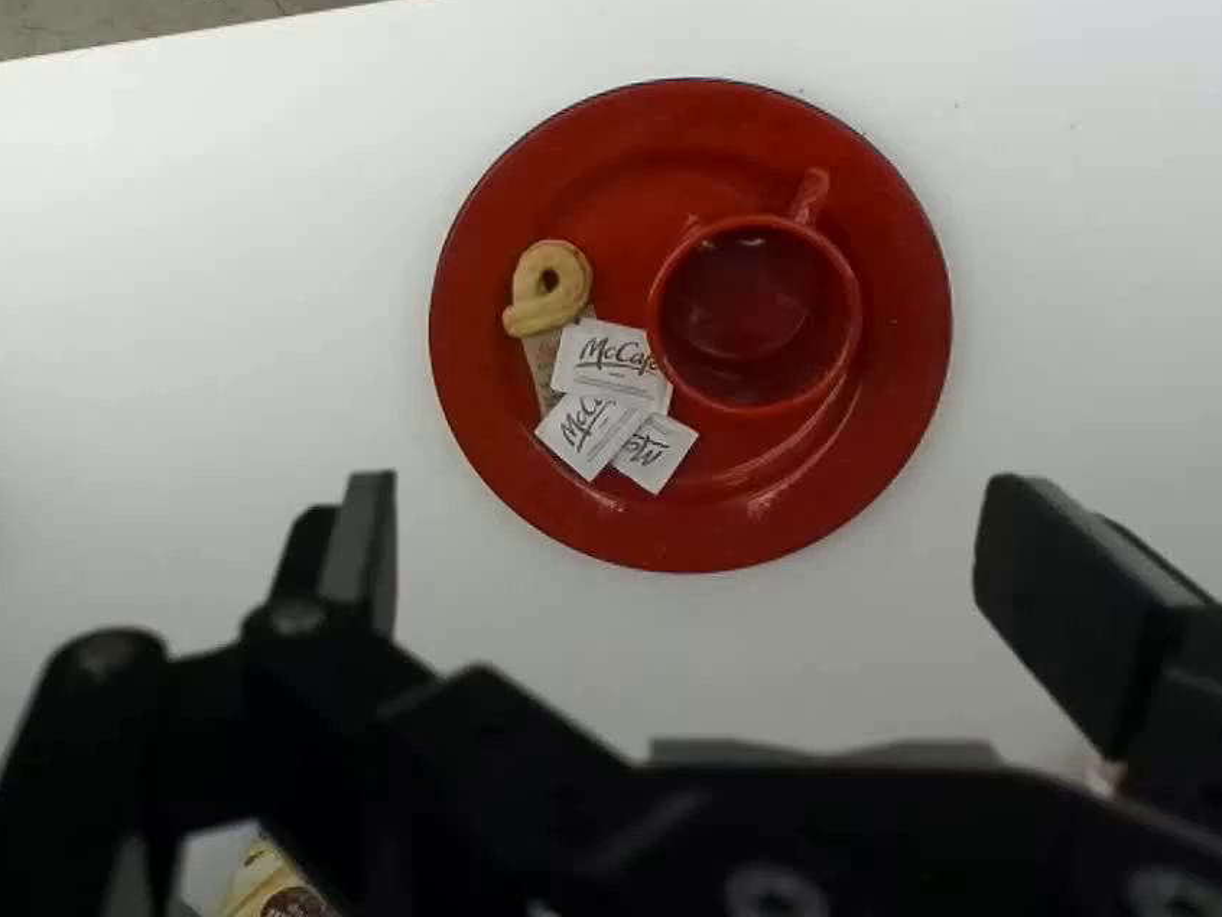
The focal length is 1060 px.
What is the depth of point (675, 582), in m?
0.61
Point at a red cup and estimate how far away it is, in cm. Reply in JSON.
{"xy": [756, 318], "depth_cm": 54.3}
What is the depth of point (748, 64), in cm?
52.0
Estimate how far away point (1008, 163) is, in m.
0.51
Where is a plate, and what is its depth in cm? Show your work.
Position in the image: (647, 184)
Endpoints: (428, 325), (952, 325)
Span in pixels = 952 - 428 = 524 px
Actual span: about 26.8 cm
Distance = focal length * actual span / span in pixels = 1060 * 26.8 / 524 = 54.2 cm
